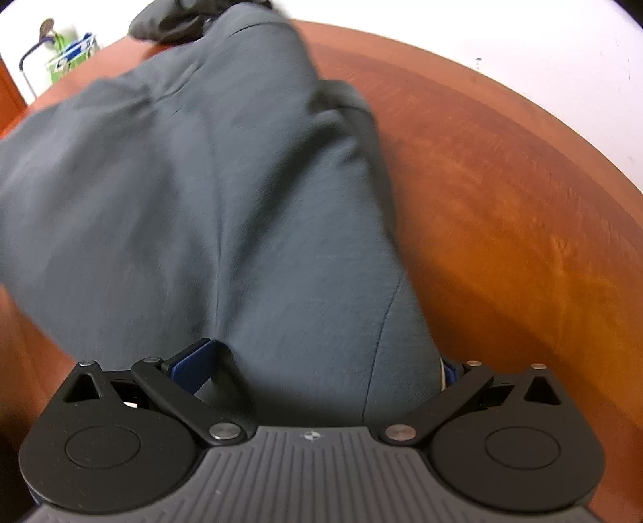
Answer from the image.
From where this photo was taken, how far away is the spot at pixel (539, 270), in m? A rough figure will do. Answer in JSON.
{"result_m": 0.19}
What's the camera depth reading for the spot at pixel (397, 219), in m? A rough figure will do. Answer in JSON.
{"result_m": 0.21}
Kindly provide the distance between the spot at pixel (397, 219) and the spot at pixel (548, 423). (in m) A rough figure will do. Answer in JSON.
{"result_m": 0.18}
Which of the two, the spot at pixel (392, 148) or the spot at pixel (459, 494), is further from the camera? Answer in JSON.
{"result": "spot at pixel (392, 148)"}
